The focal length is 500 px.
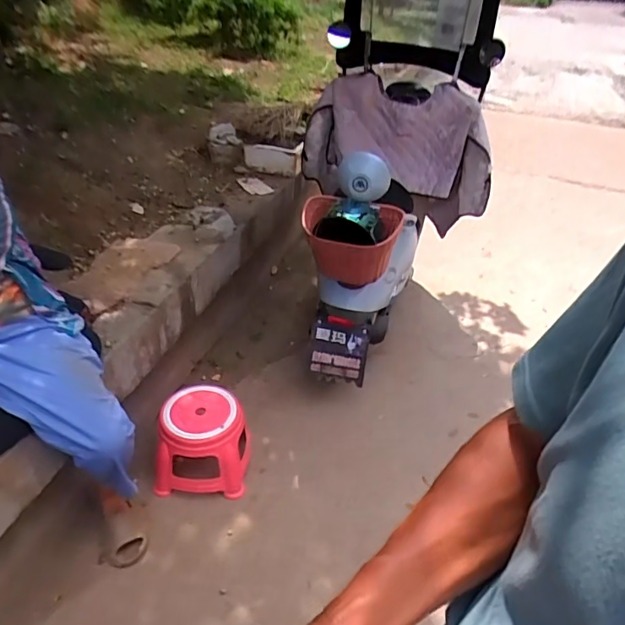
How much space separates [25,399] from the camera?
1172mm

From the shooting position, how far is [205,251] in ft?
6.568

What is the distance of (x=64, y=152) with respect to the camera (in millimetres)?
2383

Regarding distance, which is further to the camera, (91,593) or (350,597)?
(91,593)

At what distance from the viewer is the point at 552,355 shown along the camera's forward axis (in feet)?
1.243

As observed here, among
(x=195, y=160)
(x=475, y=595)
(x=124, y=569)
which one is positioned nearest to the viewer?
(x=475, y=595)

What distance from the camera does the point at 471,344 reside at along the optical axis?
244.2 cm

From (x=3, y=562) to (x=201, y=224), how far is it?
143.2cm

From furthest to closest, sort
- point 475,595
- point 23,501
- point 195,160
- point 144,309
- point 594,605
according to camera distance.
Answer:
1. point 195,160
2. point 144,309
3. point 23,501
4. point 475,595
5. point 594,605

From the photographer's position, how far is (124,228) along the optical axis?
214.0cm

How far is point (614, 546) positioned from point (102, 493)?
159.3 centimetres

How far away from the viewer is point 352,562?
5.090 feet

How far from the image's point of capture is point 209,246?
2.046 metres

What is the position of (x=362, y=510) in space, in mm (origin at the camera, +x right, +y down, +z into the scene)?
(169, 665, 1694)

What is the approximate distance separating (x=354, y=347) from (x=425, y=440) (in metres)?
0.496

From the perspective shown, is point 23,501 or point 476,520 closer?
point 476,520

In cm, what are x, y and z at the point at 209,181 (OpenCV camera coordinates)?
(-54.6, -69.8, 268.2)

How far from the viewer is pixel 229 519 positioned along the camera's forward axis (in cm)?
159.7

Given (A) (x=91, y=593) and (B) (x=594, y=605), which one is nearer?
(B) (x=594, y=605)

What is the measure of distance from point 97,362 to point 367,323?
3.060 feet

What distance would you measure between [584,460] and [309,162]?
2.502 m

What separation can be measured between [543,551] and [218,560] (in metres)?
1.404

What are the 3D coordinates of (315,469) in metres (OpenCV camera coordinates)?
(0.011, 0.558, 1.796)
